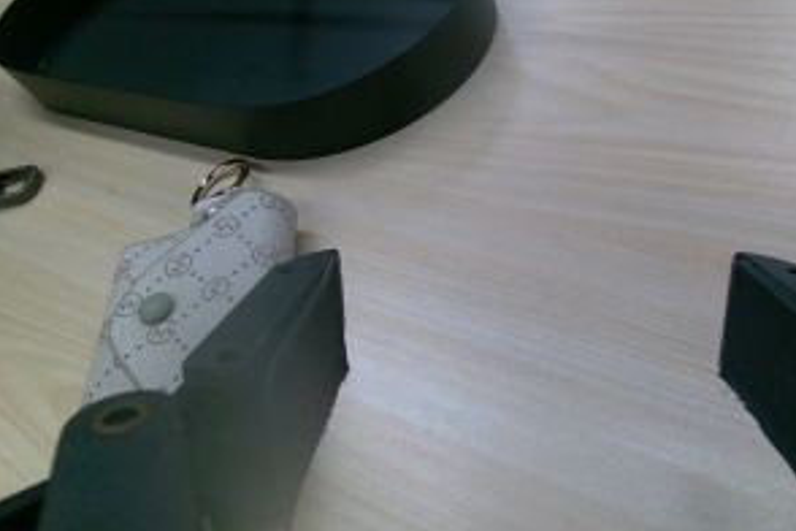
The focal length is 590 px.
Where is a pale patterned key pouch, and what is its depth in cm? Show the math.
Position in the image: (185, 296)
Edges: (86, 392), (261, 192)
Span in the image = √((261 - 86)² + (392 - 192)²) = 266 px
Actual span ≈ 7.9 cm
Depth = focal length · actual span / span in the image = 590 · 7.9 / 266 = 17.5 cm
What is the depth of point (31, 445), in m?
0.187
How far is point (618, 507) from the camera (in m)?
0.141
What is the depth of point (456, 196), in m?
0.211
